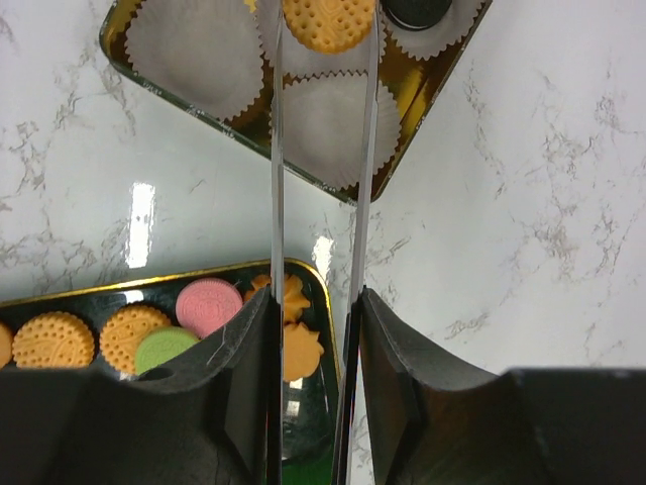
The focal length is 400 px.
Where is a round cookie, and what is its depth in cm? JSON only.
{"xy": [124, 330], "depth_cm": 26.0}
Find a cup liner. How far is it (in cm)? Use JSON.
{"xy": [196, 47], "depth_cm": 22.2}
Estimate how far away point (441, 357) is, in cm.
8.4
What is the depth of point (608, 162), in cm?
30.2
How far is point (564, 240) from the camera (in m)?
0.308
